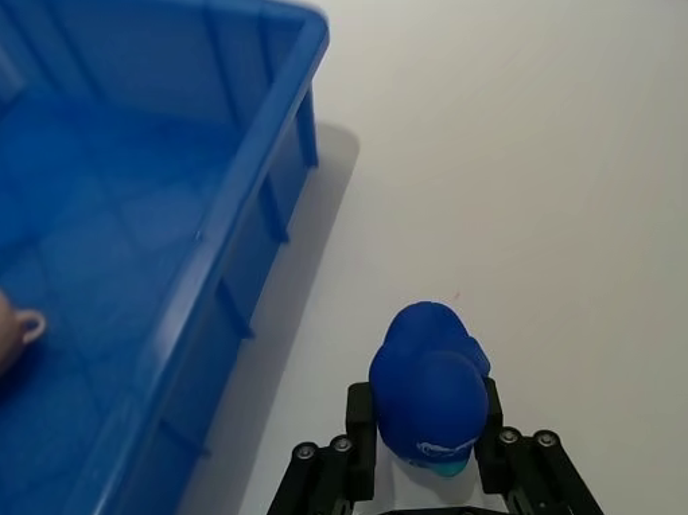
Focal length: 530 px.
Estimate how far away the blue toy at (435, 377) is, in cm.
16.1
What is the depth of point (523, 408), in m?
0.210
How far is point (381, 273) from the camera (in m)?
0.239
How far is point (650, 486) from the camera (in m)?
0.197
